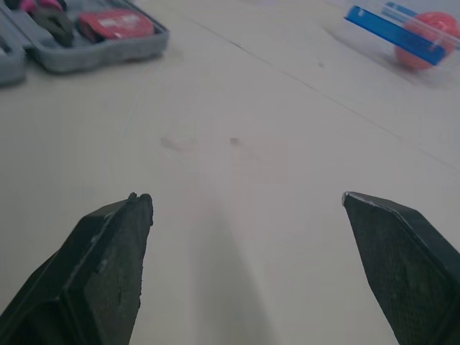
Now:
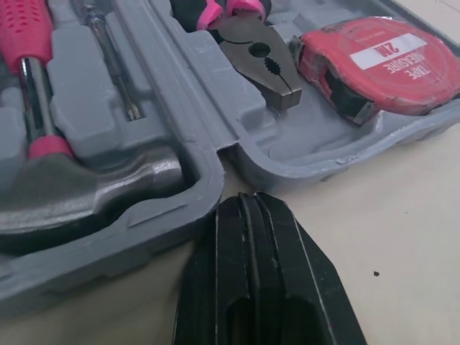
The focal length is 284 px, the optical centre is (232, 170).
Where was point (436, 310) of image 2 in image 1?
[126, 100]
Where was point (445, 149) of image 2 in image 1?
[153, 61]
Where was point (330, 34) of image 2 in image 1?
[93, 14]
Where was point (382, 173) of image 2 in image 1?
[118, 67]
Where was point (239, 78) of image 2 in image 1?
[40, 28]
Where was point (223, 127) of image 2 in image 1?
[28, 41]
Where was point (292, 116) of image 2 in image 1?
[72, 46]
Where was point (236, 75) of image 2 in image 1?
[39, 27]
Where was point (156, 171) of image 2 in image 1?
out of view
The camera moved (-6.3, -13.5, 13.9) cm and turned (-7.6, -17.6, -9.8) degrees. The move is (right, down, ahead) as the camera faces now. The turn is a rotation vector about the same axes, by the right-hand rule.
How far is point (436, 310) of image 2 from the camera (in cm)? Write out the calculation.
Match in image 1: (126, 100)
Lens distortion: small
With the camera's turn undone = (126, 100) rotated by (7.6, 17.6, 9.8) degrees = (231, 54)
Parallax in y = 54 - 310 = -256 px
Pixels from centre = 54 - 170 = -116 px
Depth = (focal length * move down - pixels from centre * move ahead) / parallax = (284 * (-13.5) - (-116) * 13.9) / (-256) = (-3834 - (-1612.4)) / (-256) = -2221.6 / (-256) = 8.7 cm
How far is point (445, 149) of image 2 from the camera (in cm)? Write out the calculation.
Match in image 1: (153, 61)
Lens distortion: small
With the camera's turn undone = (153, 61) rotated by (7.6, 17.6, 9.8) degrees = (263, 14)
Parallax in x = 263 - 445 = -182 px
Pixels from centre = 263 - 232 = 31 px
Depth = (focal length * move right - pixels from centre * move ahead) / parallax = (284 * (-6.3) - 31 * 13.9) / (-182) = (-1789.2 - 430.9) / (-182) = -2220.1 / (-182) = 12.2 cm
